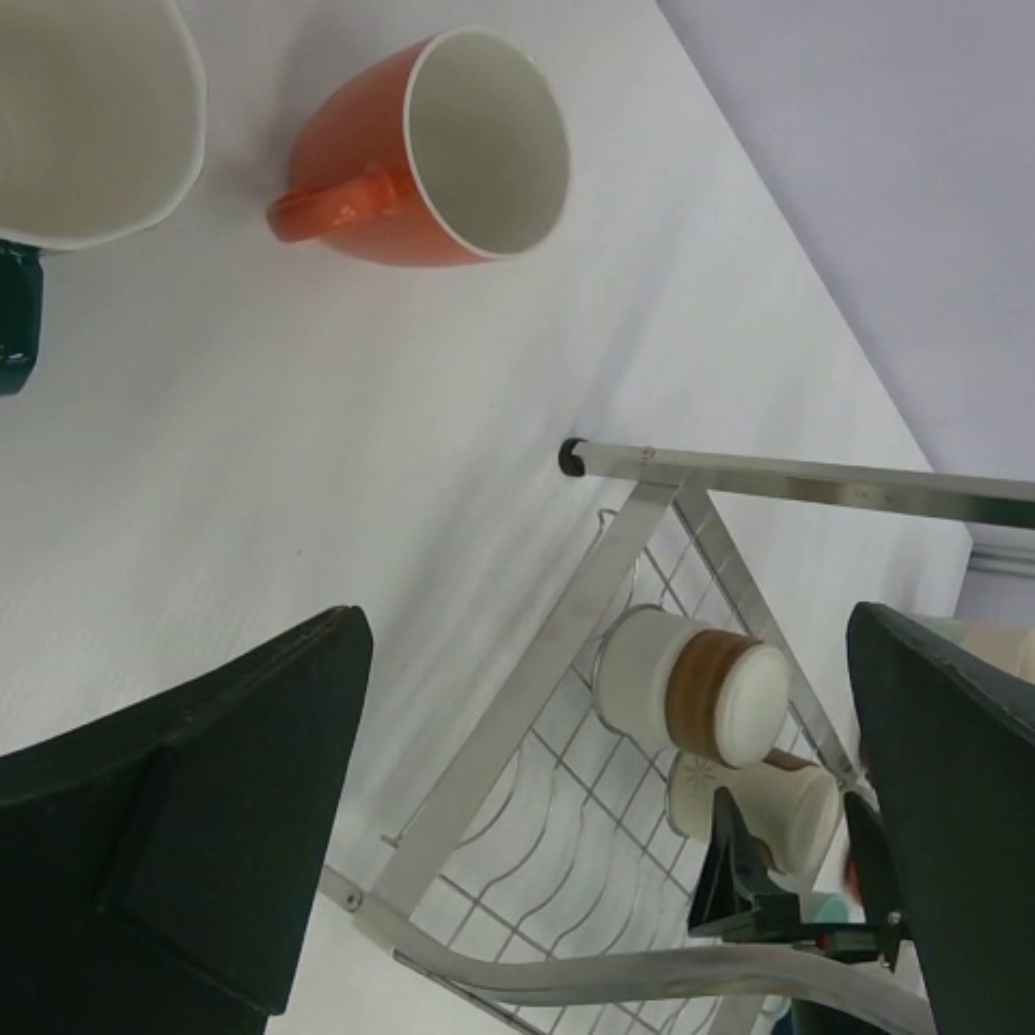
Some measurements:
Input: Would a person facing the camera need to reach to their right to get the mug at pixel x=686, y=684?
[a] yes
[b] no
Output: [b]
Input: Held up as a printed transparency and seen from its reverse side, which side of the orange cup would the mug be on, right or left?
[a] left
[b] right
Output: [a]
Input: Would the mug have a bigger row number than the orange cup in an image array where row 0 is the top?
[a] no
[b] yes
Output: [b]
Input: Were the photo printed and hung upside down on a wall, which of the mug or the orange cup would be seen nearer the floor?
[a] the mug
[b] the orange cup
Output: [b]
